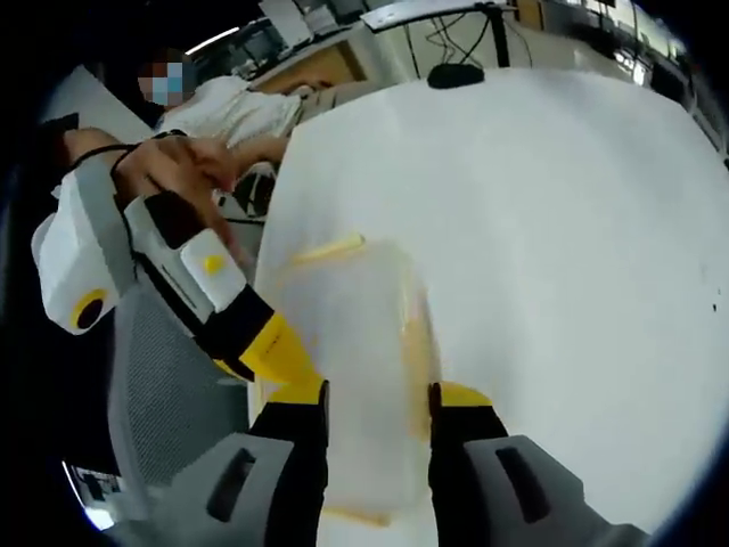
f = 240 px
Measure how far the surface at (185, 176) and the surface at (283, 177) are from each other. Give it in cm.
29.8 centimetres
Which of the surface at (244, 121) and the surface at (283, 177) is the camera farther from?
the surface at (244, 121)
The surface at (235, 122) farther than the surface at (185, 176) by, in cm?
47.9 centimetres
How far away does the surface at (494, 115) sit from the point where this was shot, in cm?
23.8 centimetres
